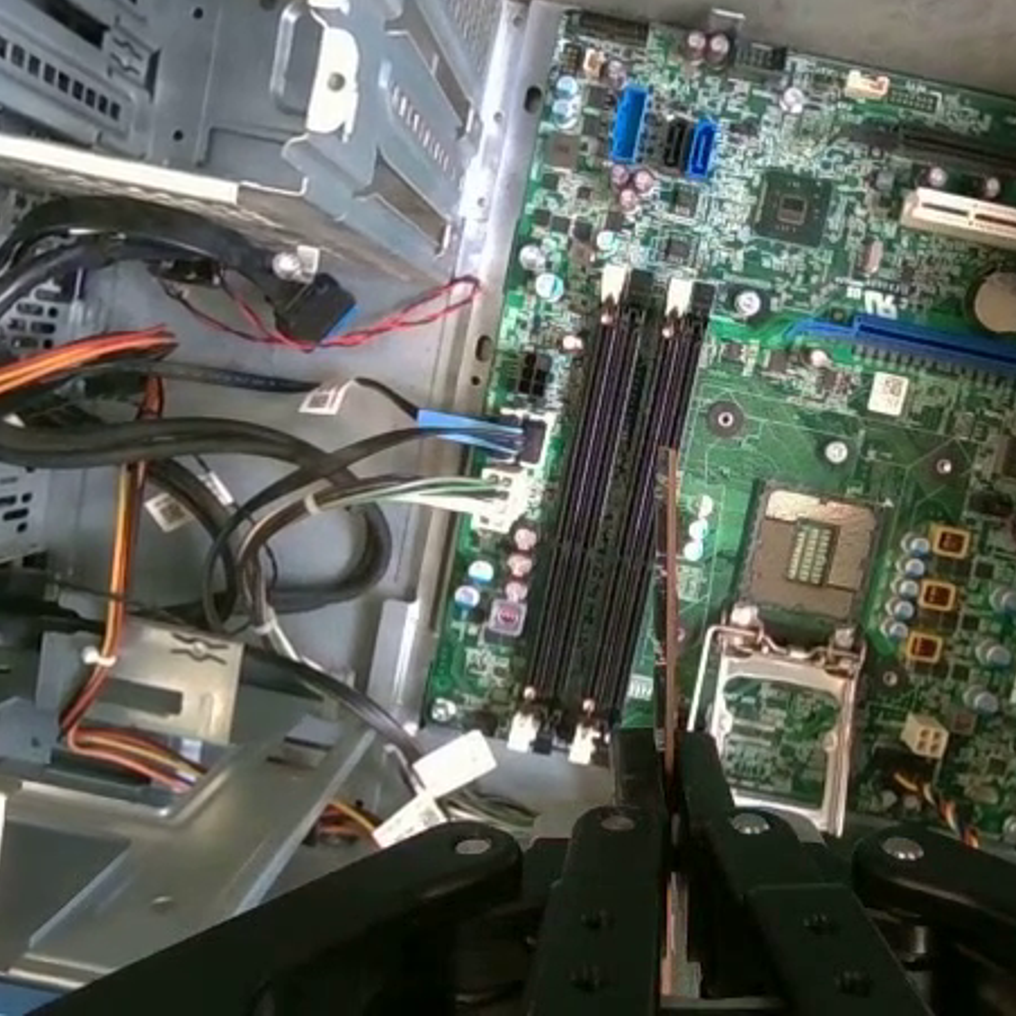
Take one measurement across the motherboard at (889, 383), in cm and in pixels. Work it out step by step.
Real span: about 24.7 cm
Edge pixels: (791, 807), (958, 88)
Span in pixels = sqrt((958 - 791)^2 + (807 - 88)^2) = 738 px
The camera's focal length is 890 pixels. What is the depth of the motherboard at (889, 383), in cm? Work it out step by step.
Distance from the camera = focal length * real span / span in pixels = 890 * 24.7 / 738 = 29.8 cm
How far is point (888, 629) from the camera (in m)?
0.299
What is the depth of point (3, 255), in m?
0.209
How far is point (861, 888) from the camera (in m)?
0.105
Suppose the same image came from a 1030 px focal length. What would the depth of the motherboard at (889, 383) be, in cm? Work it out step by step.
Distance from the camera = focal length * real span / span in pixels = 1030 * 24.7 / 738 = 34.5 cm
